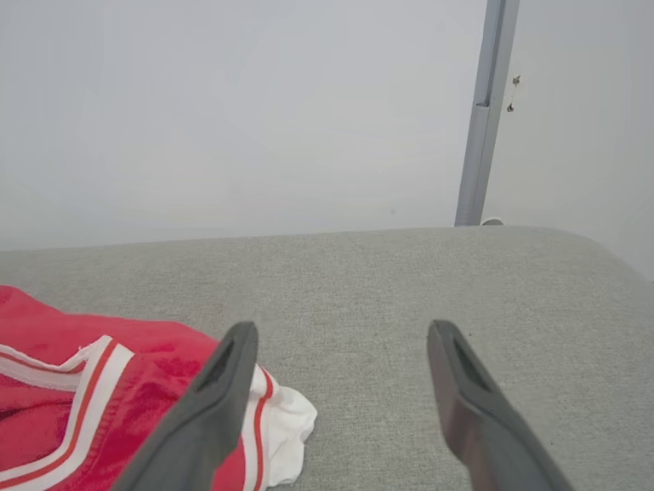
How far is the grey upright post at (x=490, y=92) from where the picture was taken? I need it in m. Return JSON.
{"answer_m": 0.619}
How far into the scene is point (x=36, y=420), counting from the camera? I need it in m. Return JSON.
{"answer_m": 0.215}
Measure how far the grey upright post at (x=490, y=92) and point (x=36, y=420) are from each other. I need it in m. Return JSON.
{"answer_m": 0.641}
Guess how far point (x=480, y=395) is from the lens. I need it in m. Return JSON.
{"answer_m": 0.081}
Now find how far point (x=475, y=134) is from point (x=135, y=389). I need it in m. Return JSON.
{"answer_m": 0.606}
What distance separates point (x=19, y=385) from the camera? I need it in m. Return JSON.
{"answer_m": 0.229}
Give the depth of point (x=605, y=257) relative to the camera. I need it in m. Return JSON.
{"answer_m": 0.423}
